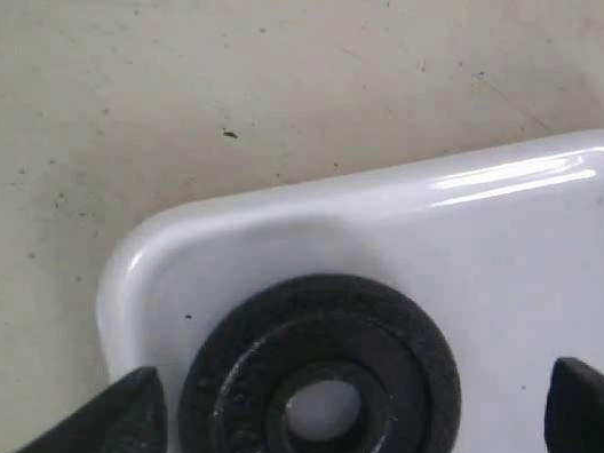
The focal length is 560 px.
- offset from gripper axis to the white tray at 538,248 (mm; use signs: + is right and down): (65, -2)
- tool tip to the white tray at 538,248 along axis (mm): 88
